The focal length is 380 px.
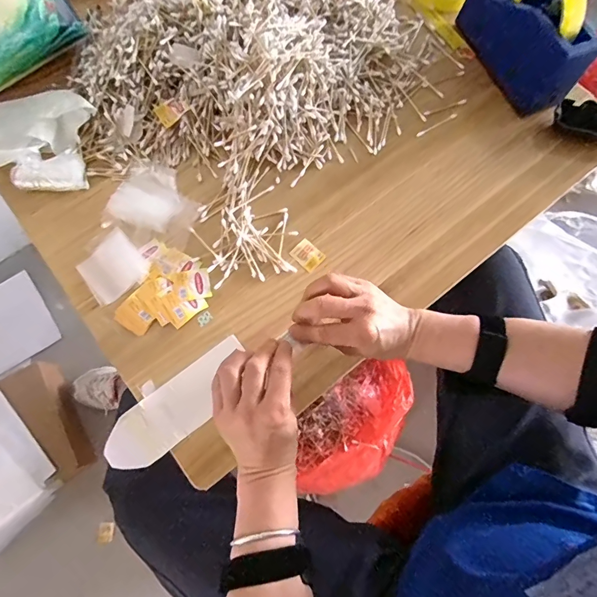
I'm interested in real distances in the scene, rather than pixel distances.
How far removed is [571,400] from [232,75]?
0.552 metres

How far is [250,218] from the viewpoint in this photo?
1.671 ft

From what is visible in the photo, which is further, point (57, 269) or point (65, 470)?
point (65, 470)

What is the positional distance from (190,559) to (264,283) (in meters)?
0.371

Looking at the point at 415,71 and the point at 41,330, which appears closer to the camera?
the point at 415,71

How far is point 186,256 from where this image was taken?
1.650 feet

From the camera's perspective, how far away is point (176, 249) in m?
0.504

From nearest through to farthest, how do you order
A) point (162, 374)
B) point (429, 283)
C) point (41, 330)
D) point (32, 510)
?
point (162, 374) → point (429, 283) → point (32, 510) → point (41, 330)

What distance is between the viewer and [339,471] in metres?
0.817

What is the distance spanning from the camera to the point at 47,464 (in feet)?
3.043

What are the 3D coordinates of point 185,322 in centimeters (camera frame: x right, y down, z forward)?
(-14.1, 3.0, 47.5)

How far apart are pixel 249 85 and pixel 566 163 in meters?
0.476

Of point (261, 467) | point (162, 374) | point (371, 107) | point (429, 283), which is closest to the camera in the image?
point (261, 467)

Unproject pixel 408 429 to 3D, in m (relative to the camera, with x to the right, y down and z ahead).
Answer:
(0.305, 0.361, 1.054)

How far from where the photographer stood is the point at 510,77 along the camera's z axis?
24.01 inches

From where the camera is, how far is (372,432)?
80.4 centimetres

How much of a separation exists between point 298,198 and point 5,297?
0.954 meters

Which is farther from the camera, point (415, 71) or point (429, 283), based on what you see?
point (415, 71)

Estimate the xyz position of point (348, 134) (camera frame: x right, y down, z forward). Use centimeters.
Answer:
(7.5, -24.6, 57.0)

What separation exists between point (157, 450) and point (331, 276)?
10.99 inches

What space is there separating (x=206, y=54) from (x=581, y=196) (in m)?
1.159

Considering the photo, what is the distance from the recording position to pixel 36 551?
3.583ft

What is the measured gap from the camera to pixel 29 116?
53.2 centimetres
